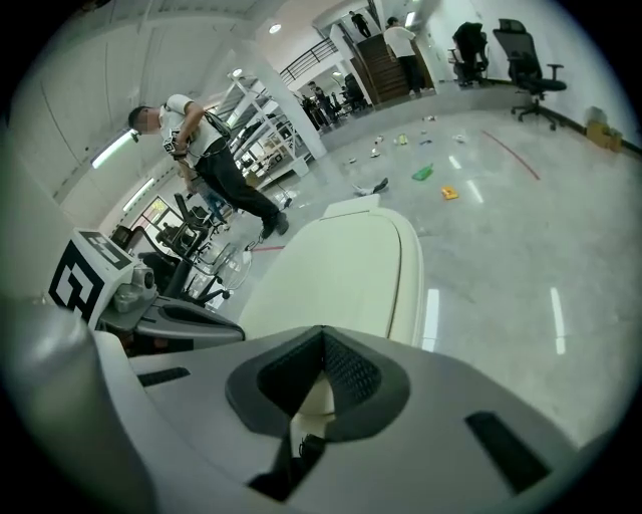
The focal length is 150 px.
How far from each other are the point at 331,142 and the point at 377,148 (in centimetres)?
128.6

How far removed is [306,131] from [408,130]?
1.641 meters

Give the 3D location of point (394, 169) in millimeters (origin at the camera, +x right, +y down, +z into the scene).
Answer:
(521, -640, 973)

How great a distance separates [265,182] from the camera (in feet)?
9.457

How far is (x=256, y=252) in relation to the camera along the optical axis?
1.314 metres

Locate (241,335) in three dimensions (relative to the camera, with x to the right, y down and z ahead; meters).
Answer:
(-0.085, 0.082, 0.134)

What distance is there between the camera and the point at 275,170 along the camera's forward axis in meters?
2.917

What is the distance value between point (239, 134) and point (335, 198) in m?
3.167

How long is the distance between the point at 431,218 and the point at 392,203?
0.247 m

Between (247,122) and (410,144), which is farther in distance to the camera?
(247,122)

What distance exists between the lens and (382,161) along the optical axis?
114.1cm

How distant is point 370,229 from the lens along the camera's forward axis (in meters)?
0.181

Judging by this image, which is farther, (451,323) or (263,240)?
(263,240)

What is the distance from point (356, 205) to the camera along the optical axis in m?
0.236

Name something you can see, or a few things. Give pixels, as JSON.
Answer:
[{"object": "person", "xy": [206, 151]}, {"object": "lid", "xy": [345, 266]}]

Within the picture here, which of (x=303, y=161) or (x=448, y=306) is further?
(x=303, y=161)

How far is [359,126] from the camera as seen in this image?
189.8 centimetres

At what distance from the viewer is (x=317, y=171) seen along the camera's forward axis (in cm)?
192.6
